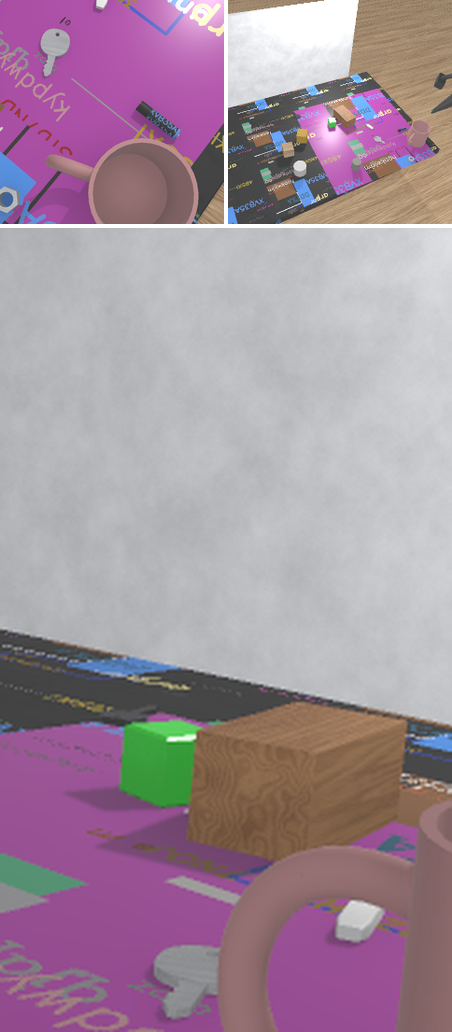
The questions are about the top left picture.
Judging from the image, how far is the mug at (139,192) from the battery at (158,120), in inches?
Around 2.6 in.
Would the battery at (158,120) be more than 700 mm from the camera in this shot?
No
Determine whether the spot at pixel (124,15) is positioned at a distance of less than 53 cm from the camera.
Yes
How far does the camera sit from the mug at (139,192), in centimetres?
Estimated at 30.4 cm.
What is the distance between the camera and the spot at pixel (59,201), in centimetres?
It's 30.1 cm away.
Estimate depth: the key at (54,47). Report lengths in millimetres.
Roughly 328 mm from the viewpoint.
